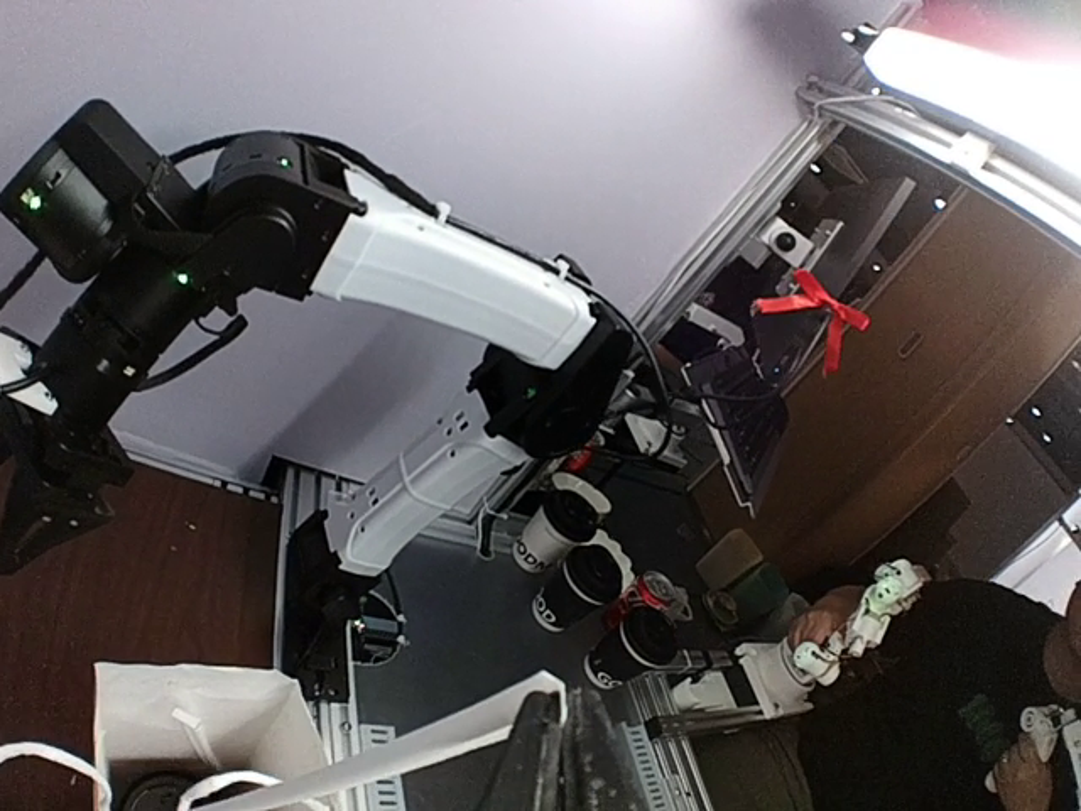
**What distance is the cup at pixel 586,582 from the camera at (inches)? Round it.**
Approx. 28 inches.

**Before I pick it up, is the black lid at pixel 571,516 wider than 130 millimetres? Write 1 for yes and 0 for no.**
0

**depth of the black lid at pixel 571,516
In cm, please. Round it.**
Approx. 79 centimetres.

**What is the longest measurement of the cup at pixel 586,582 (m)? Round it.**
Approx. 0.14 metres.

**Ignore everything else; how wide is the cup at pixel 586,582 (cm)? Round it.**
Approx. 7 centimetres.

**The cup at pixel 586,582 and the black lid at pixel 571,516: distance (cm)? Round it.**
Approx. 11 centimetres.

